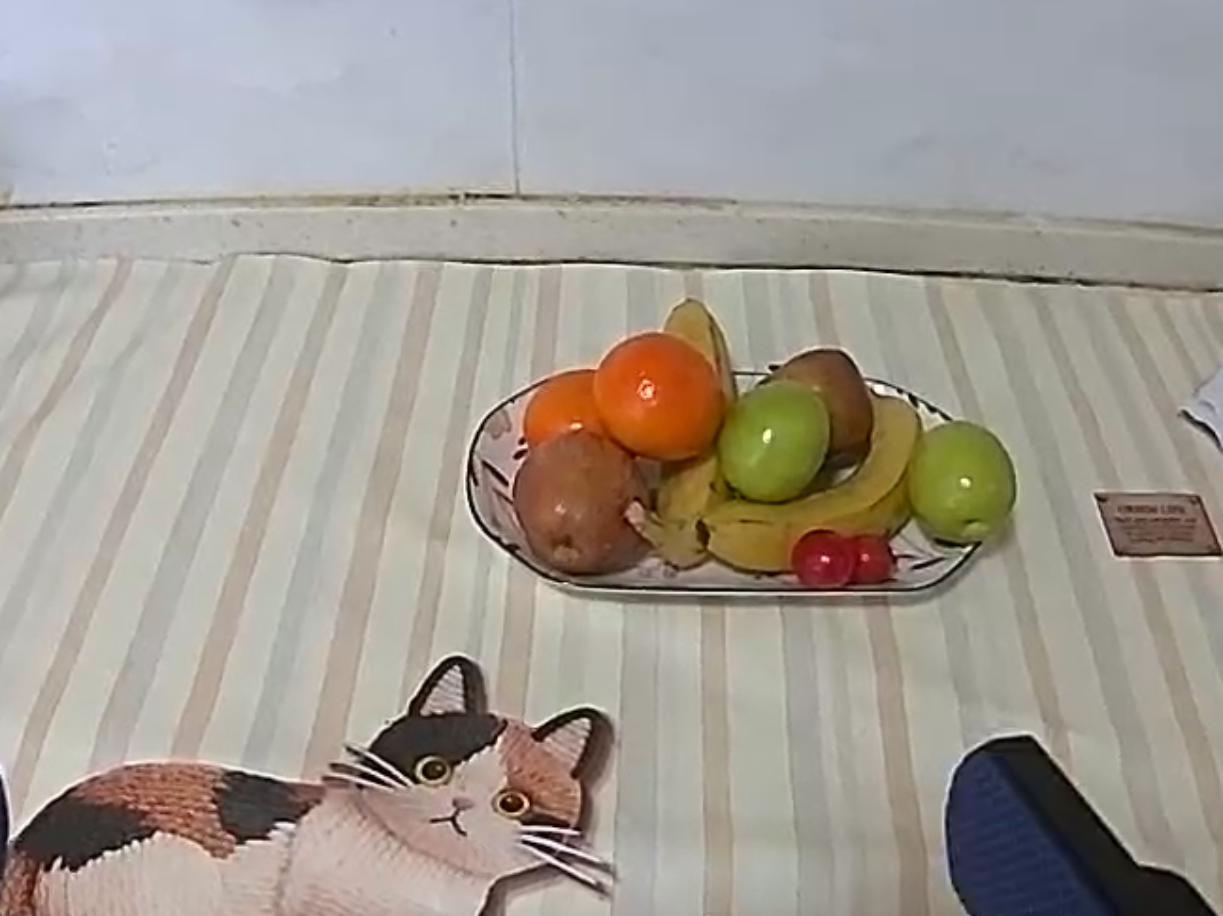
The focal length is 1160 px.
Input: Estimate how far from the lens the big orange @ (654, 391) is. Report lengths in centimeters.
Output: 54.4 cm
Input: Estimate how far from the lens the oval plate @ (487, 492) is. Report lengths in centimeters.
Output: 60.0 cm
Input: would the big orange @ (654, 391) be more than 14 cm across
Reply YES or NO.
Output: NO
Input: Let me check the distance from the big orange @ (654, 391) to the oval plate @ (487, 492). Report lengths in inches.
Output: 4.3 in
